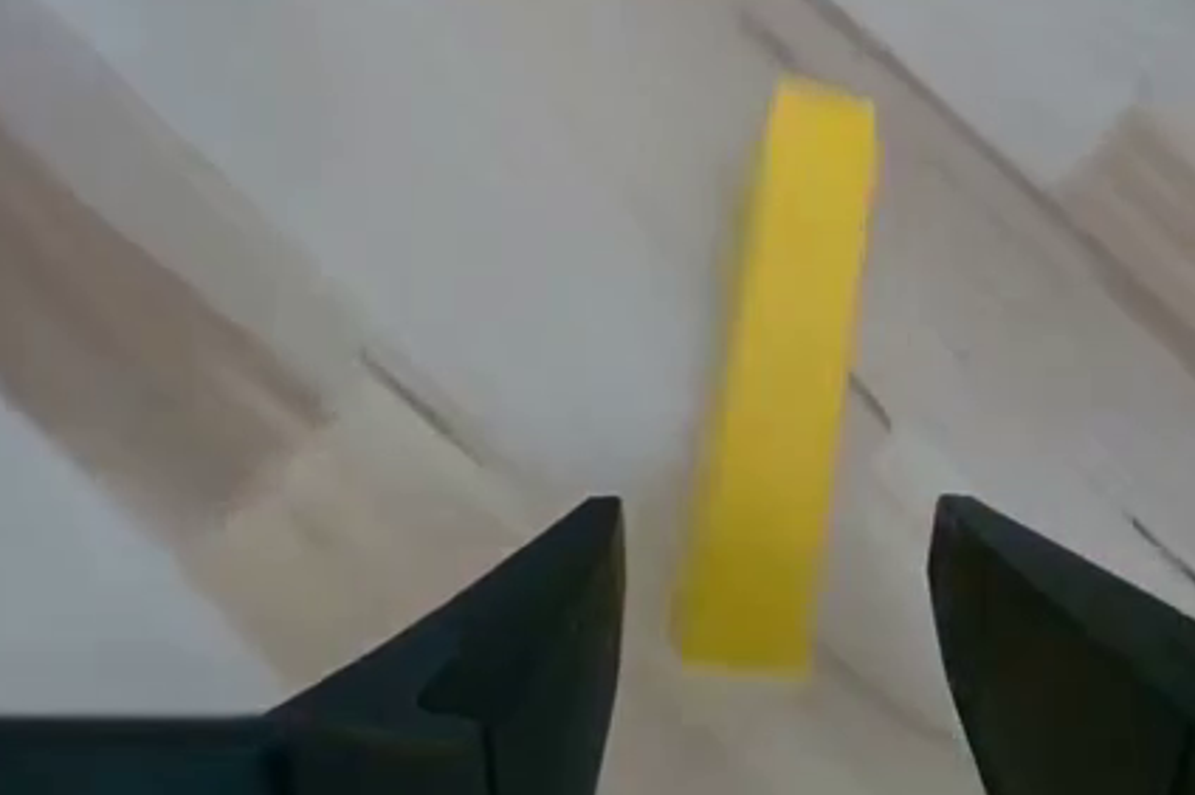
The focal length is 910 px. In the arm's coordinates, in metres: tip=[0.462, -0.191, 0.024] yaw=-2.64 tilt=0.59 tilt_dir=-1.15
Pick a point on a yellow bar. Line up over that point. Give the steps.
Yellow bar: pixel (784, 379)
Where the gripper would land: (783, 535)
Error right in the image ~ 0.001 m
Error up in the image ~ 0.019 m
Image right, in the arm's axes = (cos(yaw), sin(yaw)) = (cos(-2.64), sin(-2.64)) = (-0.877, -0.481)
Image up, in the arm's axes = (-sin(yaw), cos(yaw)) = (0.481, -0.877)
Move = error right * image right + error up * image up = 0.001 * (-0.877, -0.481) + 0.019 * (0.481, -0.877) = (0.008, -0.017) m
Goal = tip + move = (0.462, -0.191) + (0.008, -0.017) = (0.470, -0.208) m
Distance to move = sqrt(0.008**2 + (-0.017)**2) = 0.019 m
Lined up before moving (within 0.02 m)? 0.019 < 0.02, so yes
